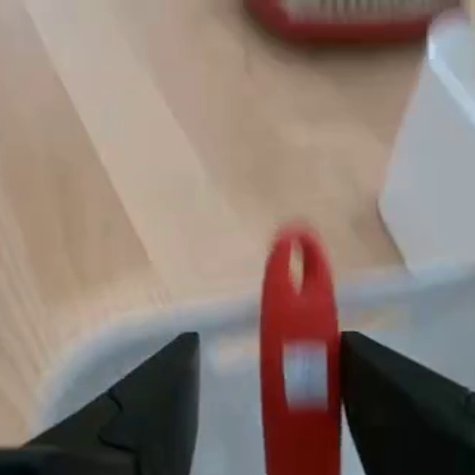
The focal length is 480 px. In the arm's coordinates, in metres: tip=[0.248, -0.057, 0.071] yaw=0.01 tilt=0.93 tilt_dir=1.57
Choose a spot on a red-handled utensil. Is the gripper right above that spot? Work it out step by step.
Red-handled utensil: pixel (299, 310)
Where the gripper would land: (267, 350)
Error right in the image ~ 0.004 m
Error up in the image ~ 0.001 m
Image right, in the arm's axes = (cos(yaw), sin(yaw)) = (cos(0.01), sin(0.01)) = (1.000, 0.010)
Image up, in the arm's axes = (-sin(yaw), cos(yaw)) = (-0.010, 1.000)
Move = error right * image right + error up * image up = 0.004 * (1.000, 0.010) + 0.001 * (-0.010, 1.000) = (0.004, 0.001) m
Goal = tip + move = (0.248, -0.057) + (0.004, 0.001) = (0.252, -0.056) m
Length of the move = sqrt(0.004**2 + 0.001**2) = 0.004 m
Lined up (within 0.02 m)? 0.004 < 0.02, so yes
